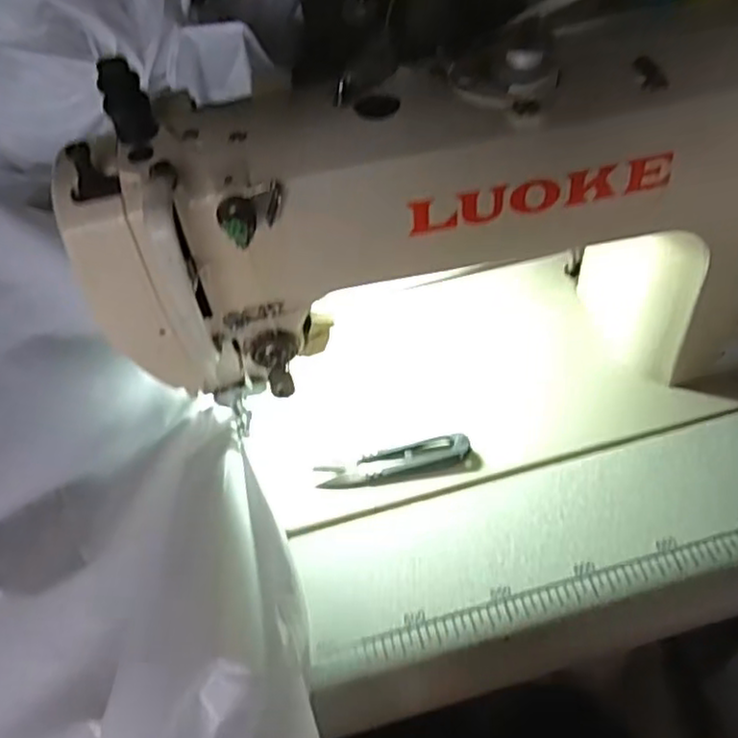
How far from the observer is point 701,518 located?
415 mm

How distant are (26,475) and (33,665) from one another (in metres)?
0.141

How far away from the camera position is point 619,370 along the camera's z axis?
488 millimetres

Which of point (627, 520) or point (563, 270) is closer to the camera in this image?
point (627, 520)

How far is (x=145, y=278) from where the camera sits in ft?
1.055

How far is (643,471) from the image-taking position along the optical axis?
1.429 feet

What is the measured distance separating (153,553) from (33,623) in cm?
7.1

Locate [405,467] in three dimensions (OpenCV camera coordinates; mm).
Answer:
(23, 63, 446)

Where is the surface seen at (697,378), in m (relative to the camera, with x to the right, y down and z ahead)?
(0.221, 0.006, 0.470)

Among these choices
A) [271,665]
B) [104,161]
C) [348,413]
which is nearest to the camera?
[104,161]

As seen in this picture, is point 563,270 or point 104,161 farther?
point 563,270

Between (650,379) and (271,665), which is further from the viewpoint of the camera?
(650,379)

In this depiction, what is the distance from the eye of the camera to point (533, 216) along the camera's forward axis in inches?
12.97

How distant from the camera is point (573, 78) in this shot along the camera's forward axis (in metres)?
0.317

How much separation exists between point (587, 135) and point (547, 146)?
0.063 ft

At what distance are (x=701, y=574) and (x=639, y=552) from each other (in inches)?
1.39

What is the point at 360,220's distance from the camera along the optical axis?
0.319m

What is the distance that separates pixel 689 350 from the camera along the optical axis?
1.451ft

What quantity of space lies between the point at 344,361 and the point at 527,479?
0.178m

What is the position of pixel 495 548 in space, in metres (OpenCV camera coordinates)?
(0.075, 0.106, 0.413)

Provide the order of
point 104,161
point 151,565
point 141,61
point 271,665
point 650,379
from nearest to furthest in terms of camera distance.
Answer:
point 104,161 < point 271,665 < point 151,565 < point 650,379 < point 141,61

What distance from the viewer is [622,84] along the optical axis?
1.035ft

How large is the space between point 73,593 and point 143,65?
846 millimetres
